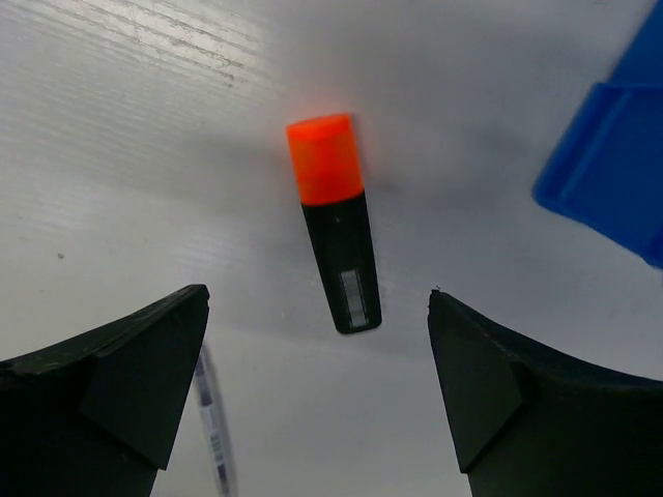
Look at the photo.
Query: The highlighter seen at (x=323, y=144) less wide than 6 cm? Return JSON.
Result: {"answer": true}
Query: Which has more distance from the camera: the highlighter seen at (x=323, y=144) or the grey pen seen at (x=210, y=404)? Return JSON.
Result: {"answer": "grey pen"}
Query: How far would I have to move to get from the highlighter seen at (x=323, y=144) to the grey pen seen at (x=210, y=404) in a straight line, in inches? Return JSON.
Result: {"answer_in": 6.3}
